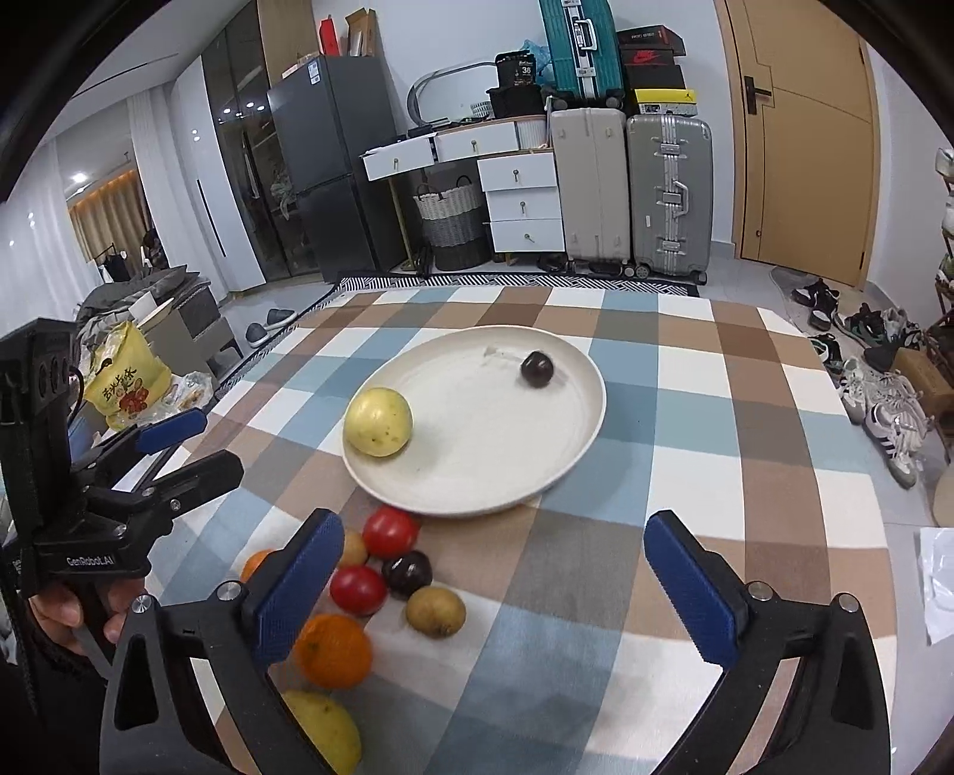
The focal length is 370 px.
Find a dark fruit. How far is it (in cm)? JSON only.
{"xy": [407, 574], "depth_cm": 17.5}
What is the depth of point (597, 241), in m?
1.439
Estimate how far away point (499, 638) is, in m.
0.162
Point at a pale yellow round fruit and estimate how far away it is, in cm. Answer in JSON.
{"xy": [379, 422], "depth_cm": 24.4}
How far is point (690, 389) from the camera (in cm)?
27.2
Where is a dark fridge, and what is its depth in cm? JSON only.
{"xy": [334, 167], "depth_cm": 153.8}
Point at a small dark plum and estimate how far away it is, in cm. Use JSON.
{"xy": [537, 368], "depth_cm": 28.8}
